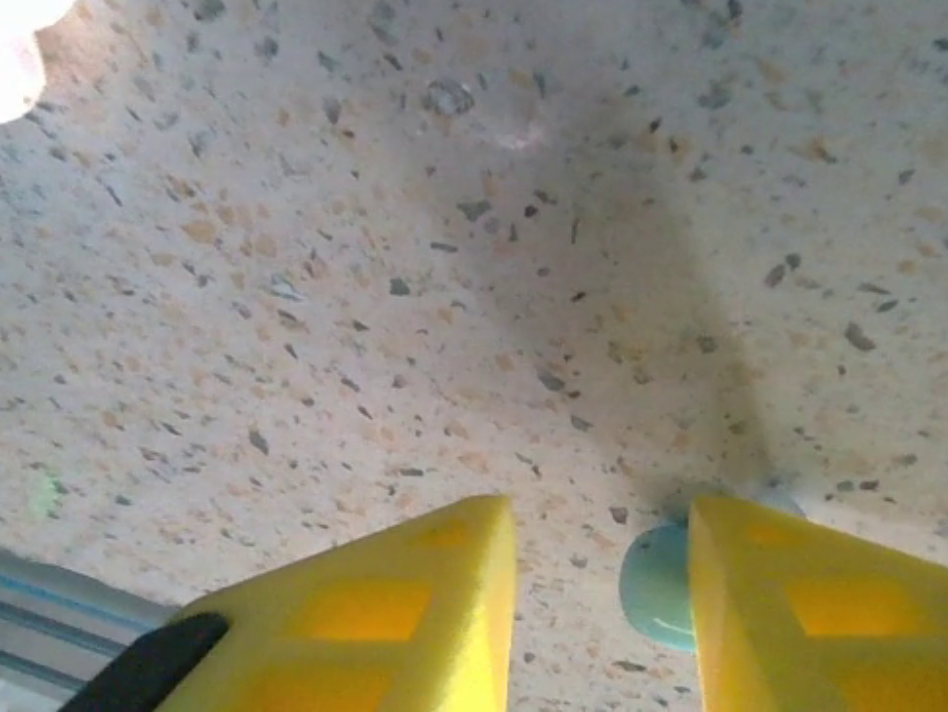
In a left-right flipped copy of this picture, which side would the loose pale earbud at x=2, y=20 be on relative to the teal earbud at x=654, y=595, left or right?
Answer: Right.
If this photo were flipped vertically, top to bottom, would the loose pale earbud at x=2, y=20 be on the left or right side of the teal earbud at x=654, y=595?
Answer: Left.
